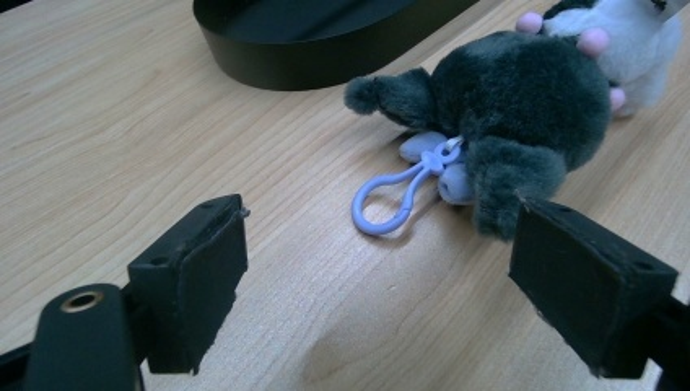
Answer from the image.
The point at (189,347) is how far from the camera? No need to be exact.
It's roughly 7 centimetres from the lens.
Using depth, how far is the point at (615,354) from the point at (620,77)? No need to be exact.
Just about 12 centimetres.
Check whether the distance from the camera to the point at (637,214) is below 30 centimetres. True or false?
true
